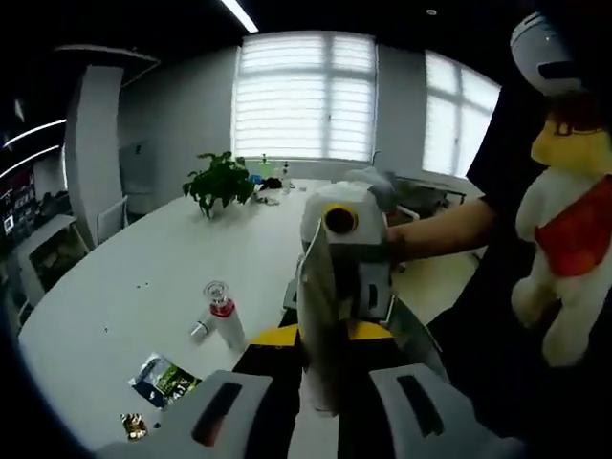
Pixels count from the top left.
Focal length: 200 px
(1) Can you tell how far the surface at column 374, row 256 is from the camera, in centimeters? Round it. Spell it out.
Solution: Eighteen centimetres.
(2) distance camera the surface at column 316, row 124
Answer in centimeters. Round it. Spell it out.
Solution: Two hundred nineteen centimetres.
(3) Can you tell me whether the surface at column 187, row 315 or the surface at column 189, row 124 is closer to the camera?
Solution: The surface at column 187, row 315.
